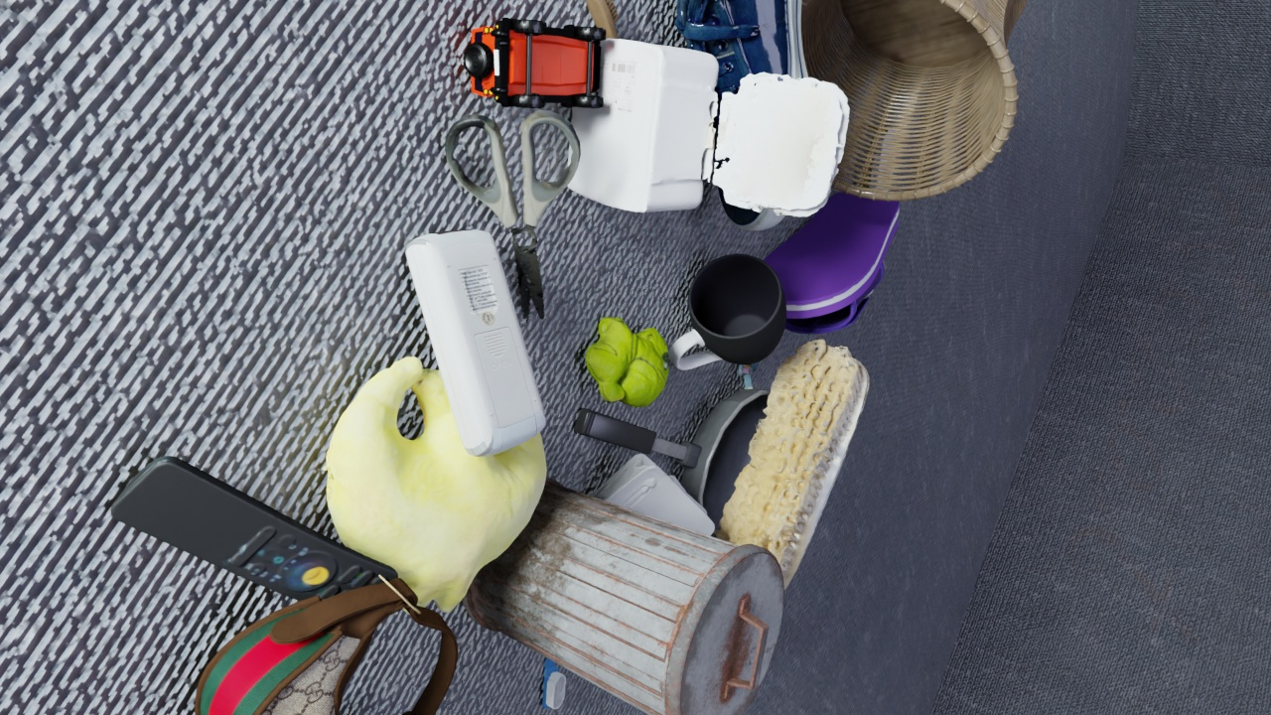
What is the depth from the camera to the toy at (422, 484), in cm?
56.5
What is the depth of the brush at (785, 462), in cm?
88.6
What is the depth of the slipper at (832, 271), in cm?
97.8
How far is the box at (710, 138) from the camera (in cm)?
59.3
